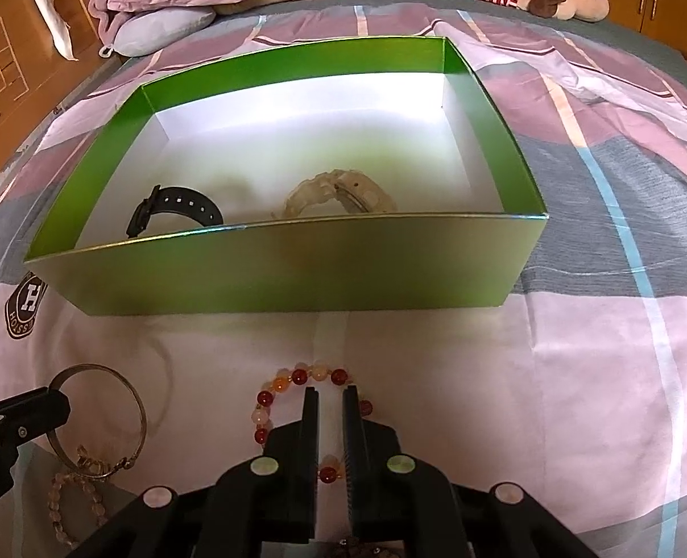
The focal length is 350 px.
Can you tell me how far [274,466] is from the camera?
0.072 meters

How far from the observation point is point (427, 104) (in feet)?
0.912

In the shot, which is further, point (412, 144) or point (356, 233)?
point (412, 144)

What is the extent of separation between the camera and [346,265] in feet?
0.487

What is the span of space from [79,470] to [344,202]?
220mm

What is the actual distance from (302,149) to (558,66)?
1.276 ft

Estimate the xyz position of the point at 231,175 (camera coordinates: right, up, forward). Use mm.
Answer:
(-89, 84, 262)

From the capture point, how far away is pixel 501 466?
133 millimetres

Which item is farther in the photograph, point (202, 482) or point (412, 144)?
point (412, 144)

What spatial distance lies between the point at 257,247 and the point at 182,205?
0.058 m

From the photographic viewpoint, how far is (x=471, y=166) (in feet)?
0.721

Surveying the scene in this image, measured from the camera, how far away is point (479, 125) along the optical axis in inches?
7.41

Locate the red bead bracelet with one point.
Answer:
(301, 378)

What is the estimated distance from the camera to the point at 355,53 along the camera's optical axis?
0.242 meters

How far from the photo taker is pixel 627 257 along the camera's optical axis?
0.185 m

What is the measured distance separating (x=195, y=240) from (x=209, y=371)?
0.257 feet

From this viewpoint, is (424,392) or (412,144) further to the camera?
(412,144)

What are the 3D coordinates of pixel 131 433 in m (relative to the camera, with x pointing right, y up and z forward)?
(-0.120, -0.085, 0.157)

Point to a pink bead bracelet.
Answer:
(73, 498)
